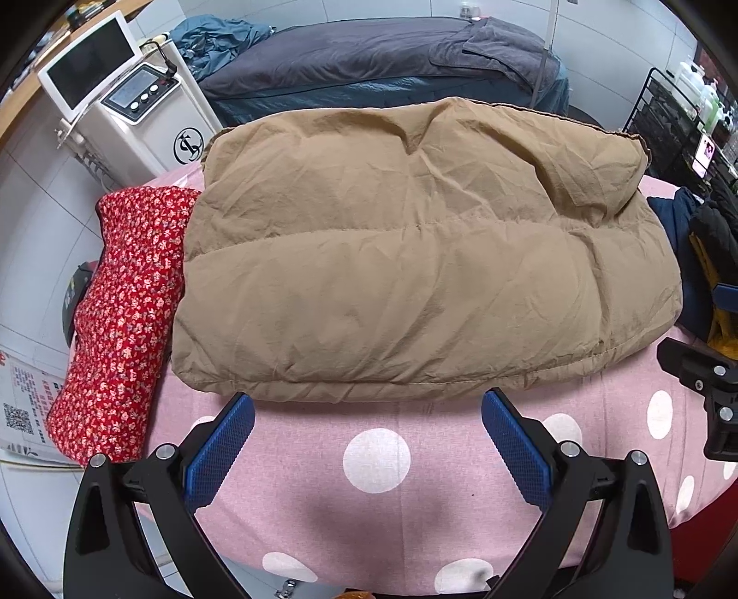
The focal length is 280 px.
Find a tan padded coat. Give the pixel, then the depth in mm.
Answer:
[415, 258], 170 mm

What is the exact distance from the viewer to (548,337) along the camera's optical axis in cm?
16.1

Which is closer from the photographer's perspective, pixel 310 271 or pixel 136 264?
pixel 310 271

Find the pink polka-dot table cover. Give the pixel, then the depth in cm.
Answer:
(378,461), 23.1 cm

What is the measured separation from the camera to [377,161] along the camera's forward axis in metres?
0.190

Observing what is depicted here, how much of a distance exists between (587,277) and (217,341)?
284mm

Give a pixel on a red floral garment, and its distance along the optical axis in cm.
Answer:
(125, 314), 26.1 cm

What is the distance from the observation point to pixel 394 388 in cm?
18.6

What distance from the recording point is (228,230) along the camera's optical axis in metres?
0.193

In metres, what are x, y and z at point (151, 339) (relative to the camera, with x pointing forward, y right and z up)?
(0.275, -0.270, -0.041)

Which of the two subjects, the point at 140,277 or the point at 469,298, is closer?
the point at 469,298

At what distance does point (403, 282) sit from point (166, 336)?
31.6 centimetres

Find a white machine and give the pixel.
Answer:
[134, 115]

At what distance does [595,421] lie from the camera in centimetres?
21.2

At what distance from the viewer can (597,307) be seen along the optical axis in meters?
0.168

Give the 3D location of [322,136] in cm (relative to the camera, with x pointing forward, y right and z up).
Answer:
(19.6, -3.8, 13.6)

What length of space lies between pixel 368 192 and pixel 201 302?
0.478ft

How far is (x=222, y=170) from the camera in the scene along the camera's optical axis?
0.197 metres

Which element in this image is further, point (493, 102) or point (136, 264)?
point (493, 102)

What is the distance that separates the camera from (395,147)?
0.633ft

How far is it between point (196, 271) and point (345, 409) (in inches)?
7.05
